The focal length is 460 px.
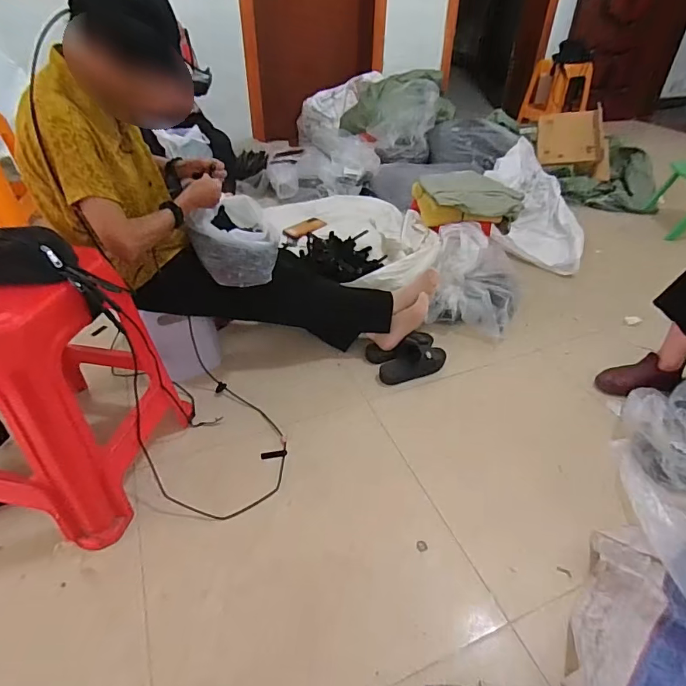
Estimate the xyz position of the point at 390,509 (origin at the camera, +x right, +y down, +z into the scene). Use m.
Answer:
(0.102, 0.356, 0.977)

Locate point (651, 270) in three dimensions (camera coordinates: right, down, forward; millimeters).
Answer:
(1157, -271, 1716)

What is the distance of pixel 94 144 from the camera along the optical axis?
2.984 feet

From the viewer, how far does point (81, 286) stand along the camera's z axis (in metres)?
0.79

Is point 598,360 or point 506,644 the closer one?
point 506,644

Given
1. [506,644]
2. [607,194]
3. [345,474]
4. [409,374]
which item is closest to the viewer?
[506,644]

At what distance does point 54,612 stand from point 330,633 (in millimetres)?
488

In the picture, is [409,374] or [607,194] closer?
[409,374]

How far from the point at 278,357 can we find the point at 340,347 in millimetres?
184

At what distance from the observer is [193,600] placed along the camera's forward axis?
820 mm

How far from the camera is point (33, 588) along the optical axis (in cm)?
83.5

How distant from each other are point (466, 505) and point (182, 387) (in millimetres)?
751

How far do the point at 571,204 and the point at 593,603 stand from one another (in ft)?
5.78

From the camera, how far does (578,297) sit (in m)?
1.62

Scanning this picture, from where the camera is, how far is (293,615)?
2.686ft

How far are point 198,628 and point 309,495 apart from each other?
315mm

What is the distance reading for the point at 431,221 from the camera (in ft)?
5.15

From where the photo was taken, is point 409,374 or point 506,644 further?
point 409,374

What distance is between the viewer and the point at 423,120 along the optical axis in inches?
88.69

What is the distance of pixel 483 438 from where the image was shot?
1.14m

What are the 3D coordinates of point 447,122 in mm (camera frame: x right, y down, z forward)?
(524, -1102, 2283)

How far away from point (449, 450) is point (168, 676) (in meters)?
0.70

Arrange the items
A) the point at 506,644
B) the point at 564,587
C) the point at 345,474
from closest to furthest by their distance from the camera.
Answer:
the point at 506,644
the point at 564,587
the point at 345,474
